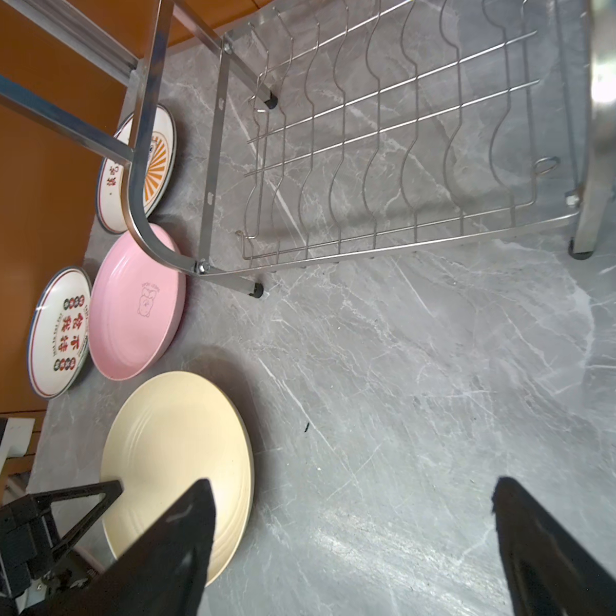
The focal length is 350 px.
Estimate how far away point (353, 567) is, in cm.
28.8
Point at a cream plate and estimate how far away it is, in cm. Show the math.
Pixel: (59, 326)
Edge pixels: (55, 396), (61, 270)
Apparent size = sqrt((61 - 55)^2 + (396 - 270)^2) = 126 px
Physical size ≈ 19.3 cm
Depth = focal length * physical size / apparent size = 350 * 19.3 / 126 = 53.6 cm
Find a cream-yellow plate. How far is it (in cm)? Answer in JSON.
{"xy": [178, 439], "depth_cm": 39.2}
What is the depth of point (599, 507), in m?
0.22
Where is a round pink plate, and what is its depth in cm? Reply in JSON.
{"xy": [137, 291], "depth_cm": 49.9}
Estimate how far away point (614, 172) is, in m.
0.15
